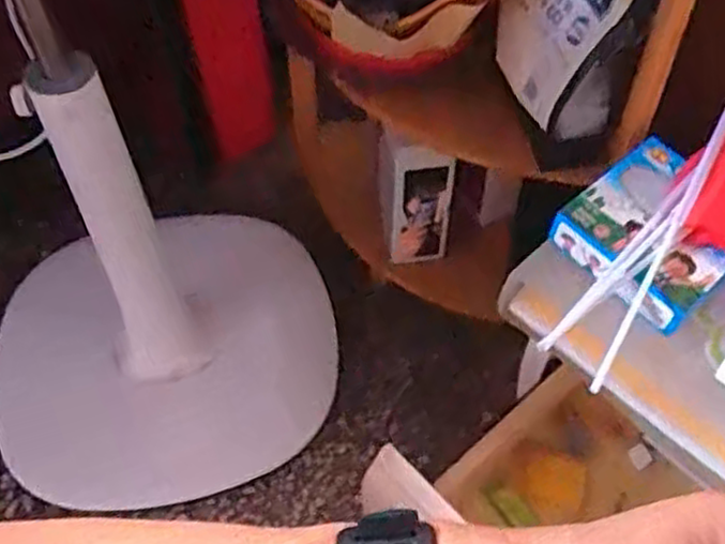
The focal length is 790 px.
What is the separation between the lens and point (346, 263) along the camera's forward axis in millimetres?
1135

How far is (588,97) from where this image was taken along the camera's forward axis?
26.51 inches

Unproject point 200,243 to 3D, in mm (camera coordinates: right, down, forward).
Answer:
(-205, -36, 1023)

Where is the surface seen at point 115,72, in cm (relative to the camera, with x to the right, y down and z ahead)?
(-36.4, -29.6, 119.6)

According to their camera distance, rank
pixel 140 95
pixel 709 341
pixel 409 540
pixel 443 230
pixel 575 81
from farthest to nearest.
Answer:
pixel 140 95 → pixel 443 230 → pixel 575 81 → pixel 709 341 → pixel 409 540

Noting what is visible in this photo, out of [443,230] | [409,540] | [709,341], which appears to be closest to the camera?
[409,540]

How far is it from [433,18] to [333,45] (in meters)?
0.113

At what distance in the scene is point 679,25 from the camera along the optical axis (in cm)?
56.7

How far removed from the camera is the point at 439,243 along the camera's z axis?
3.184 ft

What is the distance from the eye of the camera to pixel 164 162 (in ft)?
4.294

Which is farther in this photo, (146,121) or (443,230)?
(146,121)

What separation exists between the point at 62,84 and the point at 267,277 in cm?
43.4

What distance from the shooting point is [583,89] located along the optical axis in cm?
66.3

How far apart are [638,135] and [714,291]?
15.4cm

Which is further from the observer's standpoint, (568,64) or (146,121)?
(146,121)

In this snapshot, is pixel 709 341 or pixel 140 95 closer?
pixel 709 341

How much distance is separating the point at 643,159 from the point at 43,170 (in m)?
0.819

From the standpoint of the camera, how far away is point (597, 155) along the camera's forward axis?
0.726 meters

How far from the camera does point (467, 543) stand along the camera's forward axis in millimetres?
275

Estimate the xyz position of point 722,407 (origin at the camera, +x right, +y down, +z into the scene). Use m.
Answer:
(0.268, 0.101, 0.566)

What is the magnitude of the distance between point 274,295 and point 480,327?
0.927ft

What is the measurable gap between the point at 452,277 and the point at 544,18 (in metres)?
0.462

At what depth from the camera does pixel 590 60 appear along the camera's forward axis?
640 mm
